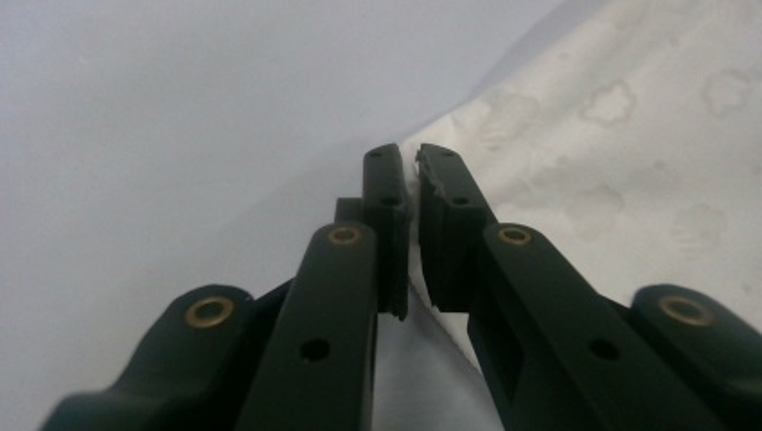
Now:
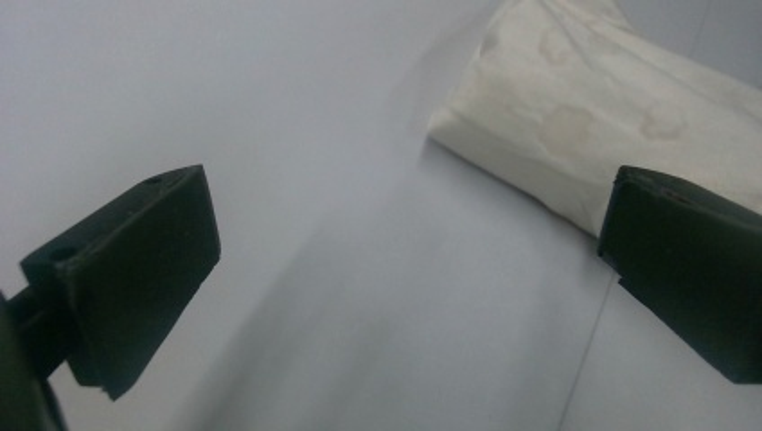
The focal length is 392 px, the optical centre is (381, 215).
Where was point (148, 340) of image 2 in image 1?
on the gripper
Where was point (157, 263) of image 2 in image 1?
on the gripper
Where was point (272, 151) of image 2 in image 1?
out of view
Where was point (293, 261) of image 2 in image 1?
[511, 46]
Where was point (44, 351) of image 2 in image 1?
on the gripper
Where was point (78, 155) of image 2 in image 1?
out of view
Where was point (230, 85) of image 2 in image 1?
out of view
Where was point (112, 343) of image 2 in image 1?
on the gripper
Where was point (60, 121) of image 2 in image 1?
out of view
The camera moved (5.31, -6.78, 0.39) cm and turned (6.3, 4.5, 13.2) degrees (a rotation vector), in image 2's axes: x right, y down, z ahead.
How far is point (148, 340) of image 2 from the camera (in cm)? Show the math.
Same point in image 1: it moves with the camera, so can't triangulate
Estimated depth ≈ 6.7 cm
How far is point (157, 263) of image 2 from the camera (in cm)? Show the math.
Same point in image 1: it moves with the camera, so can't triangulate
Estimated depth ≈ 6.8 cm
